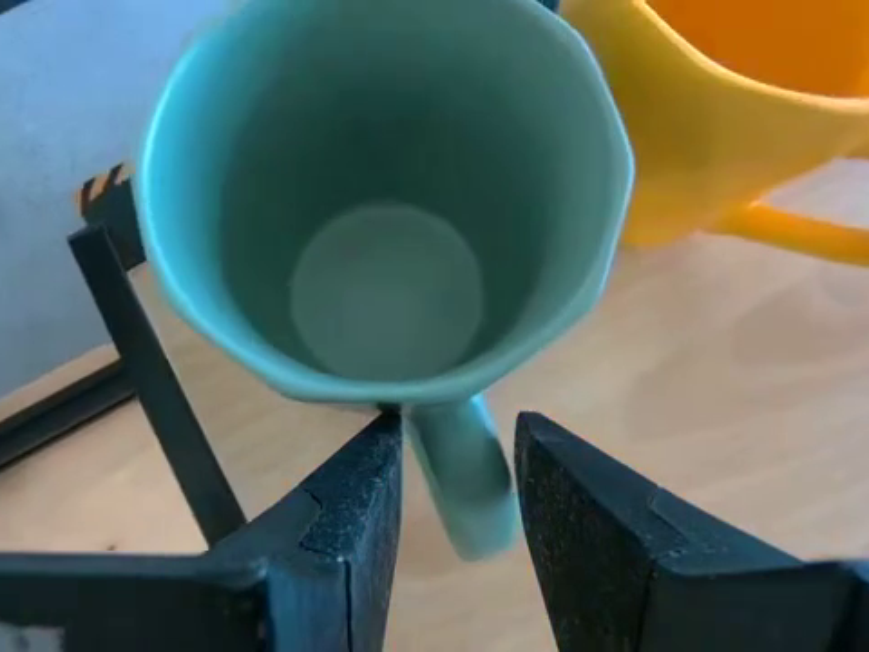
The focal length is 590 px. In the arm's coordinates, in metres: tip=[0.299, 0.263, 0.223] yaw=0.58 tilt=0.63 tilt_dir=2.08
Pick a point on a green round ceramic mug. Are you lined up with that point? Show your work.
Green round ceramic mug: pixel (382, 189)
Spot straight below the gripper: (453, 436)
Error right in the image ≈ -0.014 m
Error up in the image ≈ 0.065 m
Image right, in the arm's axes = (cos(yaw), sin(yaw)) = (cos(0.58), sin(0.58)) = (0.836, 0.548)
Image up, in the arm's axes = (-sin(yaw), cos(yaw)) = (-0.548, 0.836)
Move = error right × image right + error up × image up = -0.014 × (0.836, 0.548) + 0.065 × (-0.548, 0.836) = (-0.047, 0.047) m
Goal = tip + move = (0.299, 0.263) + (-0.047, 0.047) = (0.252, 0.310) m
Length of the move = √((-0.047)² + 0.047²) = 0.066 m
Lined up (within 0.02 m)? 0.066 ≥ 0.02, so no
